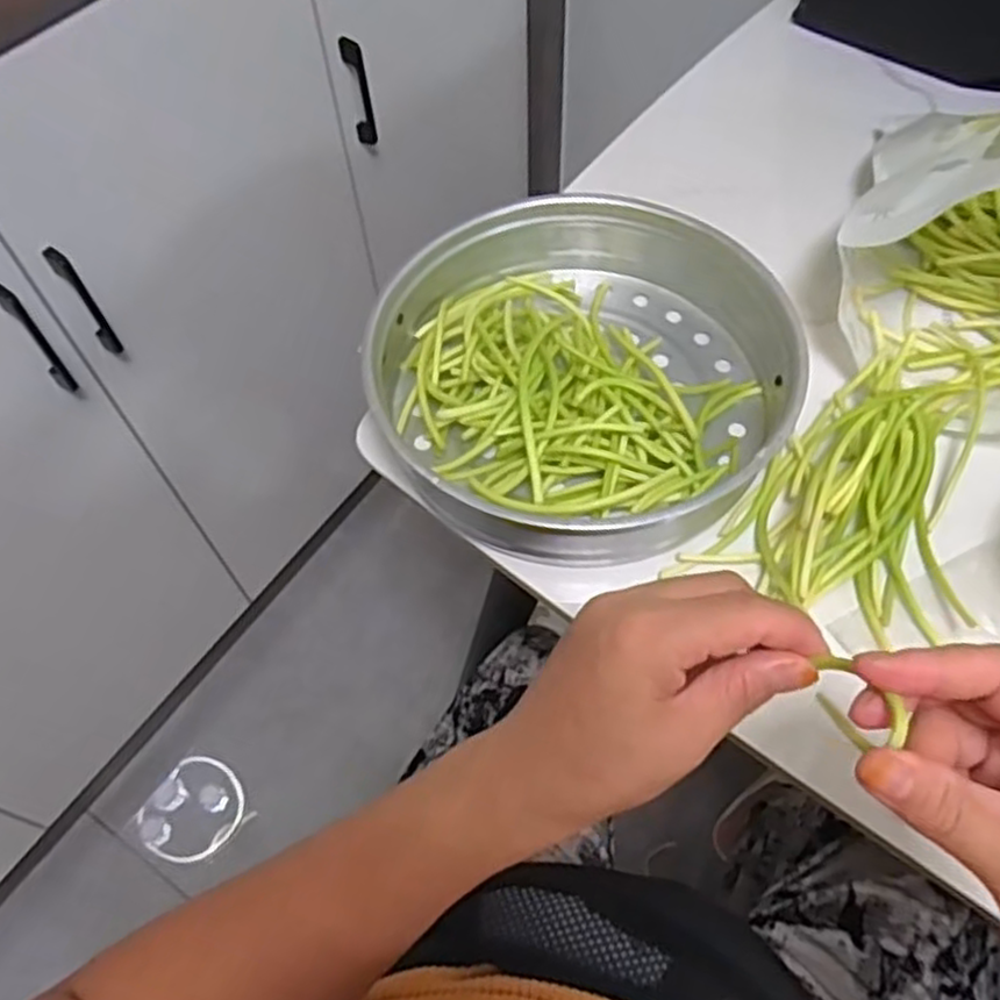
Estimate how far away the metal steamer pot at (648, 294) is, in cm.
52.1
